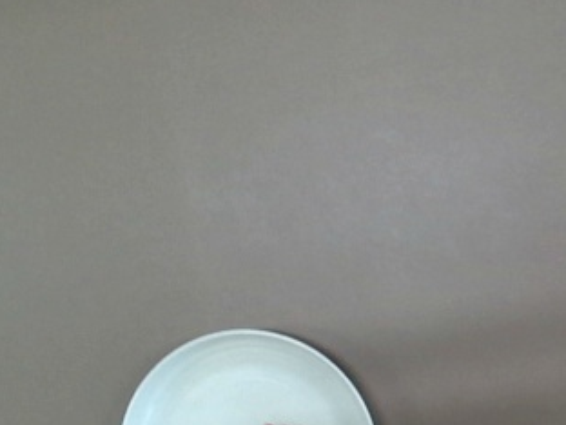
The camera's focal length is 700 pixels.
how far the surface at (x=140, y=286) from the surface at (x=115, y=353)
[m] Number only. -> 0.058
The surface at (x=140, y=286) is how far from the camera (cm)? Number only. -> 57.2
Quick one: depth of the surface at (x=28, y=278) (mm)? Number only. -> 591
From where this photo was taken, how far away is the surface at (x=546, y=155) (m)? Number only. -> 0.510
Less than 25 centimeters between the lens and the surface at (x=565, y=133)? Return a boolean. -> false
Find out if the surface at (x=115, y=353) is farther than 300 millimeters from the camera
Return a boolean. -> true
